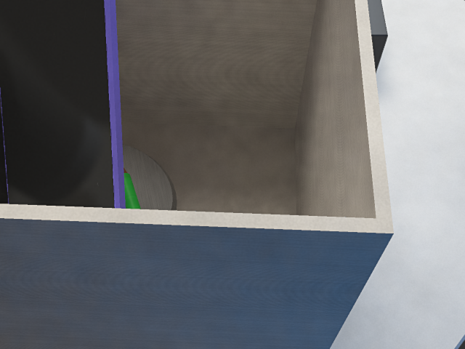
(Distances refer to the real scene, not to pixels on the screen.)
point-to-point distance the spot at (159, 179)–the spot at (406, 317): 186 mm
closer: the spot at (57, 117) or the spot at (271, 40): the spot at (57, 117)
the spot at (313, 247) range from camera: 191 mm
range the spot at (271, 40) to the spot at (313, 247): 224 mm
